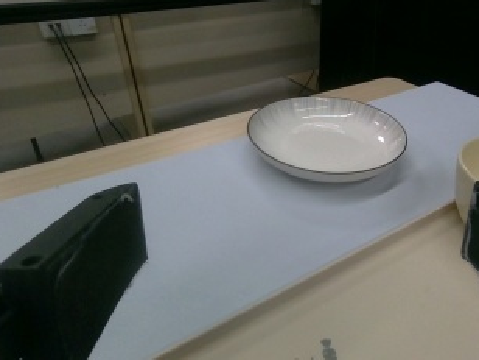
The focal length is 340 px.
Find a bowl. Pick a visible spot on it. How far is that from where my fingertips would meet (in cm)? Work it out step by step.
Where the fingertips would meet: pixel (297, 195), depth ~ 11.4 cm
Bowl: pixel (330, 139), depth ~ 41.6 cm
Forward = object depth - fingertip depth = 41.6 - 11.4 = 30.2 cm
Right of the fingertips ~ 6.6 cm
Down from the fingertips ~ -4.9 cm
Distance = sqrt(forward**2 + right**2 + down**2) = sqrt(30.2**2 + 6.6**2 + (-4.9)**2) = 31.3 cm
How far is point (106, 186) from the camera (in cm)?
35.0
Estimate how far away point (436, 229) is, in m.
0.30
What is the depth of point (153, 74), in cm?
141.1
